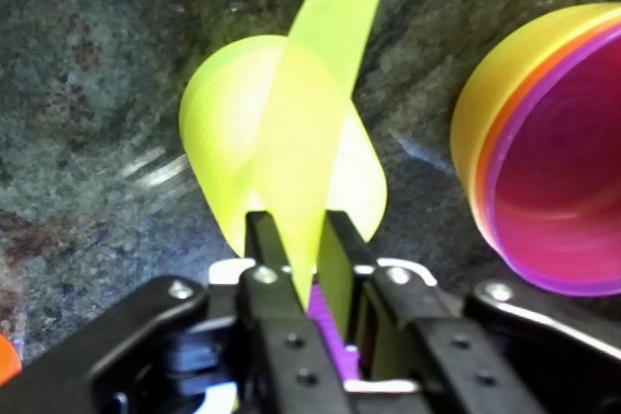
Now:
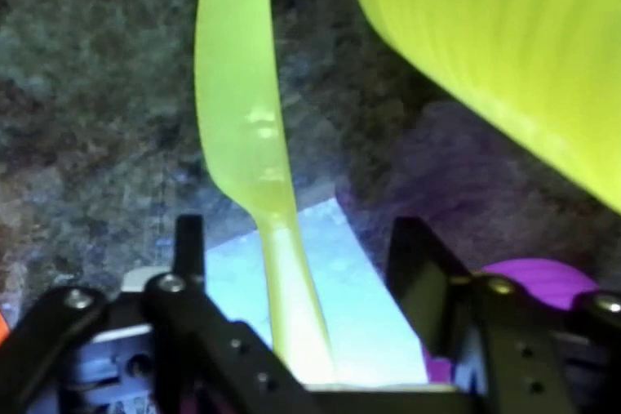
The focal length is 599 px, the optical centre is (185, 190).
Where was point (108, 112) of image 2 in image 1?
[68, 224]
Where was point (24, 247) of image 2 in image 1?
[25, 303]
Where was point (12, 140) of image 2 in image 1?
[16, 244]
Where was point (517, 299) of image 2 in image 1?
on the gripper
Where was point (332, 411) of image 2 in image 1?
on the gripper
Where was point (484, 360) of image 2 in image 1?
on the gripper
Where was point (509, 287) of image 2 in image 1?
on the gripper
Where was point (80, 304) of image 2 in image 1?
on the gripper
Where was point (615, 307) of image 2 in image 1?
on the gripper
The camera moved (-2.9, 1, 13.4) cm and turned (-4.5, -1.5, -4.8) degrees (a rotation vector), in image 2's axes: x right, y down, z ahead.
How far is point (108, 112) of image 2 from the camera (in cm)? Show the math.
Match in image 1: (68, 224)
Lens distortion: small
With the camera's turn undone = (68, 224) rotated by (4.5, 1.5, 4.8) degrees = (84, 168)
Parallax in y = 168 - 112 = 56 px
Pixels from centre = 168 - 190 = -22 px
Depth = (focal length * move down - pixels from centre * move ahead) / parallax = (599 * 1 - (-22) * 13.4) / 56 = (599 - (-294.8)) / 56 = 893.8 / 56 = 16.0 cm
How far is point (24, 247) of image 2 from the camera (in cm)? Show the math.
Match in image 1: (25, 303)
Lens distortion: small
With the camera's turn undone = (25, 303) rotated by (4.5, 1.5, 4.8) degrees = (37, 242)
Parallax in x = 37 - 24 = 13 px
Pixels from centre = 37 - 185 = -148 px
Depth = (focal length * move right - pixels from centre * move ahead) / parallax = (599 * (-2.9) - (-148) * 13.4) / 13 = (-1737.1 - (-1983.2)) / 13 = 246.1 / 13 = 18.9 cm
